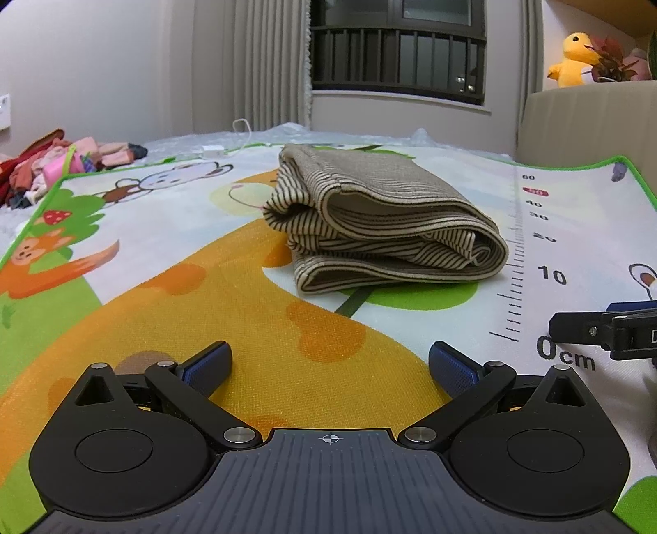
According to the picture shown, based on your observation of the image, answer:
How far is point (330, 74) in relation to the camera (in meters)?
2.03

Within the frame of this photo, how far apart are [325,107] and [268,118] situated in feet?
1.46

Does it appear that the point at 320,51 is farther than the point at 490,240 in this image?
Yes

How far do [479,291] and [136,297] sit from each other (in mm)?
246

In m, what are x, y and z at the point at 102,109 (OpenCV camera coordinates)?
(-1.235, -0.876, 1.131)

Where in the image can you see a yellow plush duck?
(573, 62)

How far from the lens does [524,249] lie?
10.58 inches

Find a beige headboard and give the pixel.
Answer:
[587,123]

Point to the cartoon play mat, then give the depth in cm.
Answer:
[164,296], 18.6 cm

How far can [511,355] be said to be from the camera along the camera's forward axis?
153mm

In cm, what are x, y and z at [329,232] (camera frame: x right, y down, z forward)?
(-0.1, -2.6, 19.5)

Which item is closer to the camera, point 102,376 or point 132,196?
point 102,376

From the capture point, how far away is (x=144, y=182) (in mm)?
491

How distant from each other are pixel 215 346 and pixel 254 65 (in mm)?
2467

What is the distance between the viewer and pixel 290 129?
4.078 feet

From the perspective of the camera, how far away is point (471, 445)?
0.05m

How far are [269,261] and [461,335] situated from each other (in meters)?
0.15

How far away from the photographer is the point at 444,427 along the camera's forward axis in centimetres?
6.3

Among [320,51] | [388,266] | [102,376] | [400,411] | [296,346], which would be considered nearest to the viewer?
[102,376]

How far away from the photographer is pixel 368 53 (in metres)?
1.86
